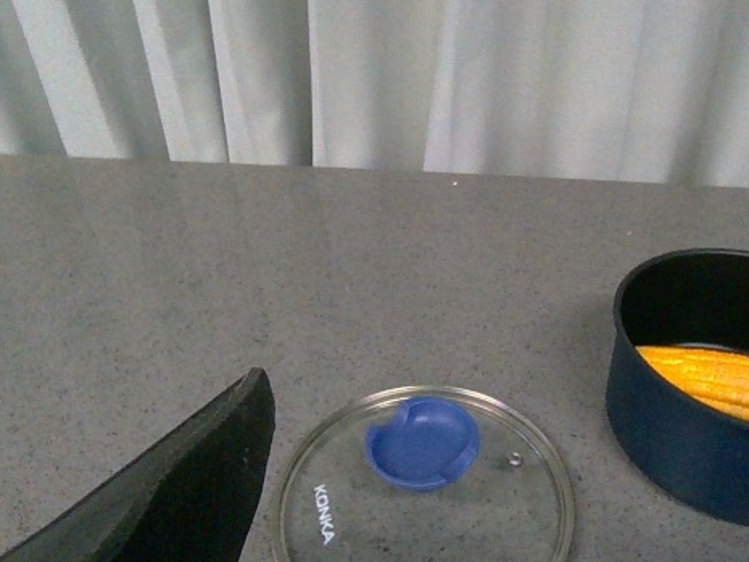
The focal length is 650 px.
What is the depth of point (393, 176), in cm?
74.0
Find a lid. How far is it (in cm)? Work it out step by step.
Location: (440, 541)
Edge pixels: (276, 512), (574, 512)
Span in pixels = 574 - 276 = 298 px
True span ≈ 16.3 cm
Depth = focal length · true span / span in pixels = 650 · 16.3 / 298 = 35.6 cm
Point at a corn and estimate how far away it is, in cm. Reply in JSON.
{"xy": [744, 387], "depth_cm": 36.9}
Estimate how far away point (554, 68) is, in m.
0.679
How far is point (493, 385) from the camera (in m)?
0.443
